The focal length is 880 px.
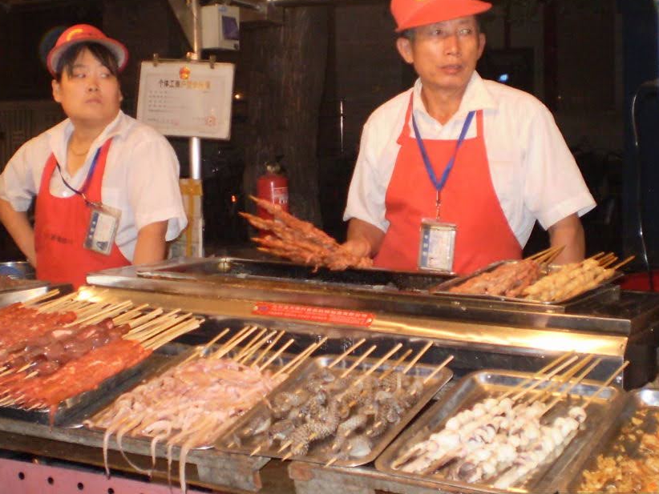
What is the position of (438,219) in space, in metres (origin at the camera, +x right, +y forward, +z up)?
(0.48, 3.90, 0.12)

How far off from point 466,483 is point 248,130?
6.43 m

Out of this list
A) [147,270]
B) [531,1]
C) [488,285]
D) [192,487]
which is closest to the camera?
[192,487]

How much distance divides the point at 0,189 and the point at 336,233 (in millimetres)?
8496

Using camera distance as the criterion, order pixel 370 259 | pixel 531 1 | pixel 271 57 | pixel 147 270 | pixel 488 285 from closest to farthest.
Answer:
pixel 488 285 → pixel 147 270 → pixel 370 259 → pixel 271 57 → pixel 531 1

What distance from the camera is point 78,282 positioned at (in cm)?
432

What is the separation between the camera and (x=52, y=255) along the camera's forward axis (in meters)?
4.40

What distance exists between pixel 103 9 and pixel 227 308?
10.6m

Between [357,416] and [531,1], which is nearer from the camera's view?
[357,416]

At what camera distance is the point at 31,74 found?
15.7 m

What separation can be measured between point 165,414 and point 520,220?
2.22 m

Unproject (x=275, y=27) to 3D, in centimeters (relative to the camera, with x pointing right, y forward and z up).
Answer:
(-46, 734, 185)

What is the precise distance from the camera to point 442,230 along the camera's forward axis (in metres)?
3.56

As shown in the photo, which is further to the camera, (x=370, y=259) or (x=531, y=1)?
(x=531, y=1)

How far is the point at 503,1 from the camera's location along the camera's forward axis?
14.1 meters

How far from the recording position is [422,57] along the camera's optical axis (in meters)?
3.81

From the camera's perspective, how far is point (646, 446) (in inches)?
84.9

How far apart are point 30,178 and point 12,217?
0.27 m

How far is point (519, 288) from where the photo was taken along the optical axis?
2.90 meters

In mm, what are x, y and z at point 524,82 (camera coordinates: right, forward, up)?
(3279, 14817, 2766)

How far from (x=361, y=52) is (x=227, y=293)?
1274 centimetres

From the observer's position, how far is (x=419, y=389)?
2405 mm

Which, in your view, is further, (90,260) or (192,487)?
(90,260)
